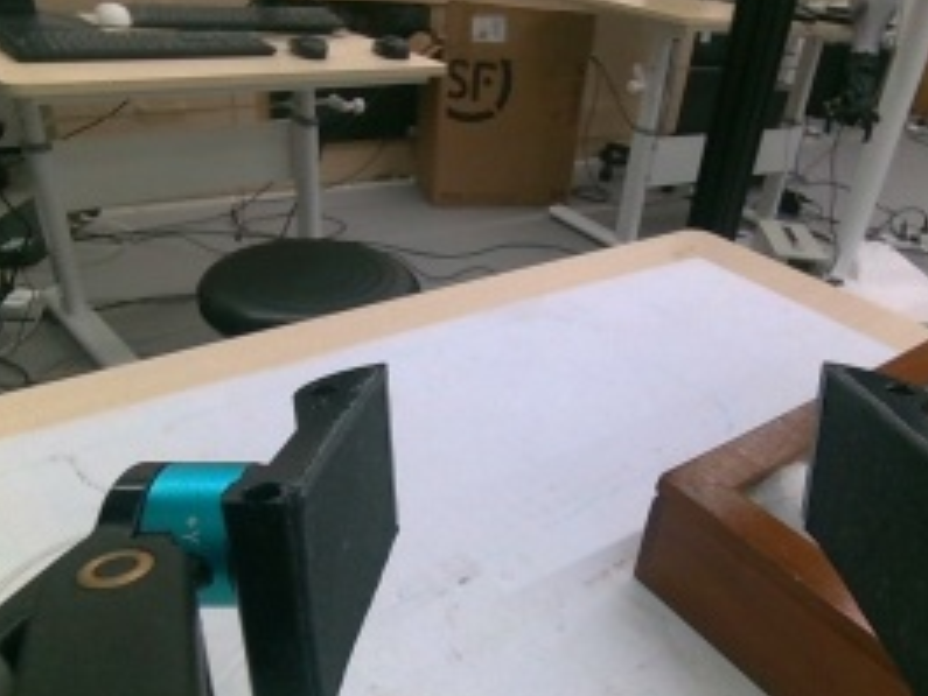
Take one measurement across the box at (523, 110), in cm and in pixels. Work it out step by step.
Physical size: about 52.5 cm
Edge pixels: (426, 96), (578, 118)
Size in pixels = sqrt((578 - 426)^2 + (118 - 96)^2) = 154 px
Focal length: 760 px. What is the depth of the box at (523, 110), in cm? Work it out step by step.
Distance = focal length * physical size / size in pixels = 760 * 52.5 / 154 = 259.1 cm
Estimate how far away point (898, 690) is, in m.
0.26
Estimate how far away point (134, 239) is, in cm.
218.4
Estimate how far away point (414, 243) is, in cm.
233.0
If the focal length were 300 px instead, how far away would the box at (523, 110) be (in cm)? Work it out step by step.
Distance = focal length * physical size / size in pixels = 300 * 52.5 / 154 = 102.3 cm
